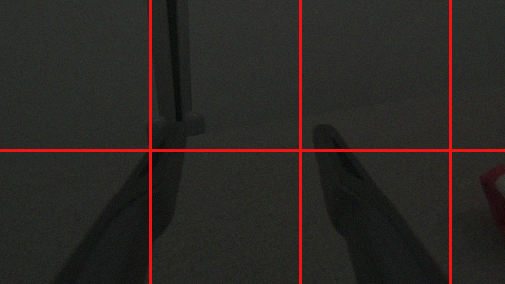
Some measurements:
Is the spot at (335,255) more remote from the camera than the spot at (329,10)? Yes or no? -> no
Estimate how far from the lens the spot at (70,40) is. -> approximately 20.5 inches
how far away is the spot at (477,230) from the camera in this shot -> approximately 9.5 inches
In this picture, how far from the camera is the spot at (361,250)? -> approximately 2.9 inches
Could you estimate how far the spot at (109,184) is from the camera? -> approximately 11.7 inches
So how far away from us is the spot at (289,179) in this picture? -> approximately 11.5 inches
